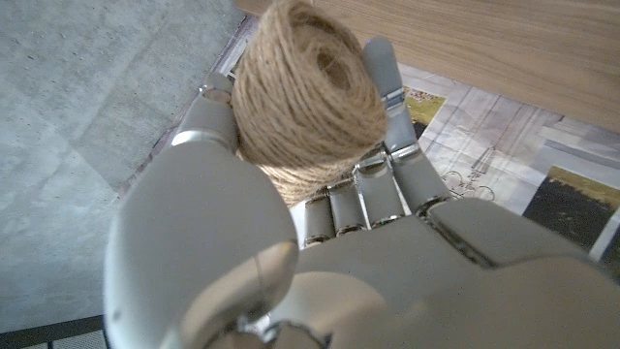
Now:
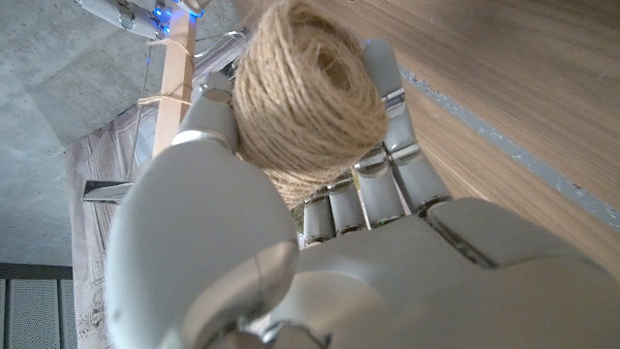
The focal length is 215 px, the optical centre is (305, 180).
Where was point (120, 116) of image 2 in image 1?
[156, 147]
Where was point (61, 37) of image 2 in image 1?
[87, 83]
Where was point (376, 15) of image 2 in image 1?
out of view
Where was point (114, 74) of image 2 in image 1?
[140, 106]
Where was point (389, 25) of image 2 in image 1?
out of view
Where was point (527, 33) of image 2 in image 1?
out of view
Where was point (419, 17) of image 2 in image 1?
out of view
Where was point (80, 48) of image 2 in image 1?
[106, 90]
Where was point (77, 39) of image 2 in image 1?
[101, 81]
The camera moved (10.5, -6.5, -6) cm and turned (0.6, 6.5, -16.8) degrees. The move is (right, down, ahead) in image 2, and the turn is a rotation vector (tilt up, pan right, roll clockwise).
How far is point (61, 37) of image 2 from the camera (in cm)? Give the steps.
Same point in image 1: (87, 83)
Lens distortion: small, but non-square pixels can throw off triangulation
Depth ~ 68.0 cm
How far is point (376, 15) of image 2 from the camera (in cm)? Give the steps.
Same point in image 1: out of view, so can't triangulate
Depth ~ 29.8 cm
